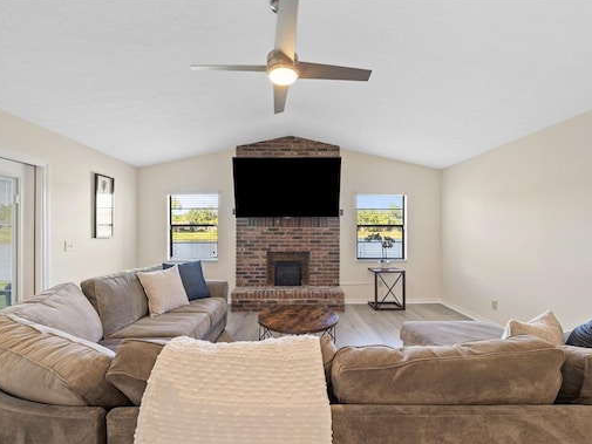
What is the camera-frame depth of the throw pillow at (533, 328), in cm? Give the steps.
Opposite edges: (505, 326), (564, 333)
Actual size across the line of sight ≈ 28.3 cm
Apparent size = √((564 - 505)² + (333 - 326)²) = 59 px
Focal length ≈ 320 px
Depth = focal length · actual size / apparent size = 320 · 28.3 / 59 = 153.5 cm
